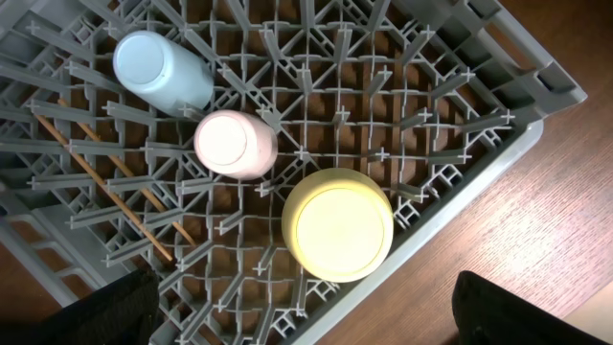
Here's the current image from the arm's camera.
In the photo, the bowl located at (337, 223) is found to the right of the gripper.
Only counting the approach direction, the bowl located at (337, 223) is forward of the fingertip plane by seventeen centimetres.
